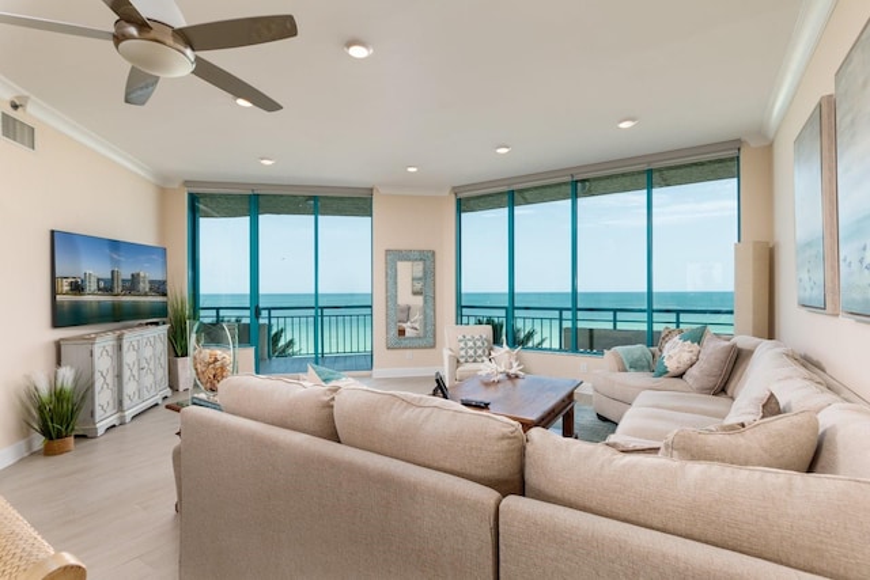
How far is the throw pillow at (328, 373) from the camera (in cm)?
230.0
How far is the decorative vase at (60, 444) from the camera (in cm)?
315.8
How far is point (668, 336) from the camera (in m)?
3.930
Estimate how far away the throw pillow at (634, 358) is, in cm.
388.3
